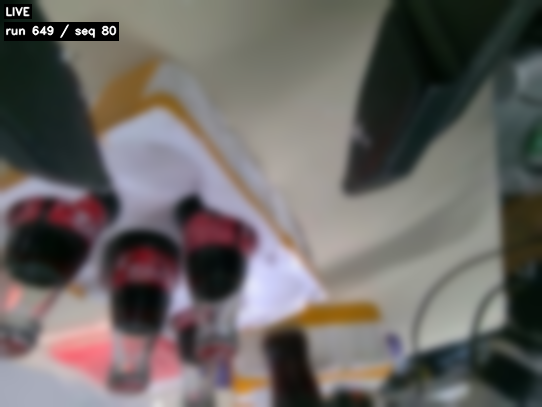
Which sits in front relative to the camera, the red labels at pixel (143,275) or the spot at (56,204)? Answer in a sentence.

That's the spot at (56,204).

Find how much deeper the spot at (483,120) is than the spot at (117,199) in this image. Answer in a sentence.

The spot at (483,120) is farther by 3.7 inches.

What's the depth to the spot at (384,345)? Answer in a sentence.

It's 19.3 inches away.

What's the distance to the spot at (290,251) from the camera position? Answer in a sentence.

It's about 10.6 inches away.

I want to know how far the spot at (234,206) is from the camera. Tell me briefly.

Approximately 8.9 inches.

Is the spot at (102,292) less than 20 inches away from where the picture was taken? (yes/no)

Yes.

